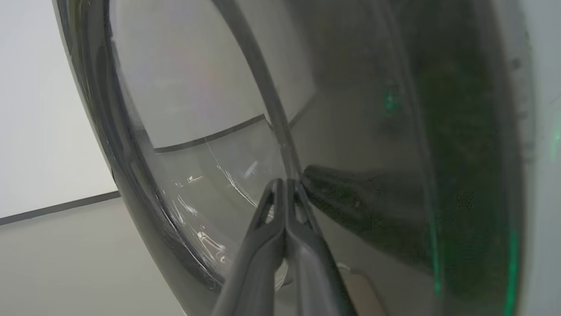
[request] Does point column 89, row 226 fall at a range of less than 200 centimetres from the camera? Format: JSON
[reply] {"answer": true}
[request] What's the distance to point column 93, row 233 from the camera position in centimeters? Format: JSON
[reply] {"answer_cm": 107}
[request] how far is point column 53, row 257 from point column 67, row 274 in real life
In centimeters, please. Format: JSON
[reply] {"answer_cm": 15}
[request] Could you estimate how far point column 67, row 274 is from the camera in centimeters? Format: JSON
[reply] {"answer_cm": 87}
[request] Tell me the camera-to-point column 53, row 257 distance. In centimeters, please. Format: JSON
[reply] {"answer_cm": 95}
